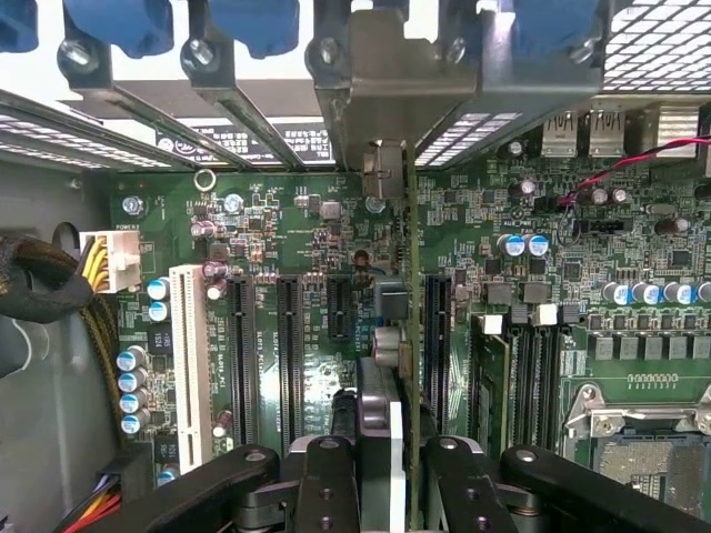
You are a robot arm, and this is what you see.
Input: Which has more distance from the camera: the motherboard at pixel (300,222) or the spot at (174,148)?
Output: the motherboard at pixel (300,222)
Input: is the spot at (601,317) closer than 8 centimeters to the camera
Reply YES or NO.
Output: NO
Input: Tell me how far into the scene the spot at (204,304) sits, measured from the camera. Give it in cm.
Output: 18.0 centimeters
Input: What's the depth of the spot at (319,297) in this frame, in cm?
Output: 18.4 centimeters
